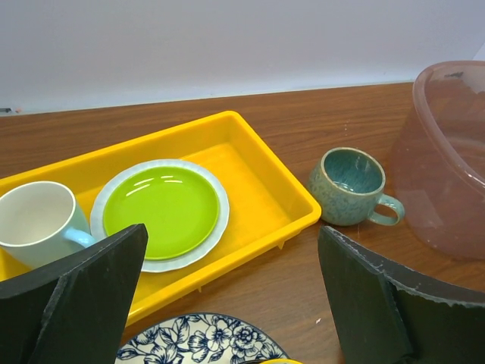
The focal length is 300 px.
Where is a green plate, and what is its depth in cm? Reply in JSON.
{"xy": [161, 211], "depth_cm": 41.5}
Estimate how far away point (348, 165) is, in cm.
46.3
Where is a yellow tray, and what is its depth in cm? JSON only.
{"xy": [258, 174], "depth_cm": 49.6}
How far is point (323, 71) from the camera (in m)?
0.701
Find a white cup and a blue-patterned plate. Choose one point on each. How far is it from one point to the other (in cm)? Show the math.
White cup: at (39, 221), depth ≈ 34.0 cm
Blue-patterned plate: at (201, 341), depth ≈ 29.6 cm
Offset across the image ≈ 22.7 cm
Depth offset = 34.0 − 29.6 = 4.4 cm
Total distance = √(offset across the image² + depth offset²) = √(22.7² + 4.4²) = 23.1 cm
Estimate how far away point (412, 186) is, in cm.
45.0
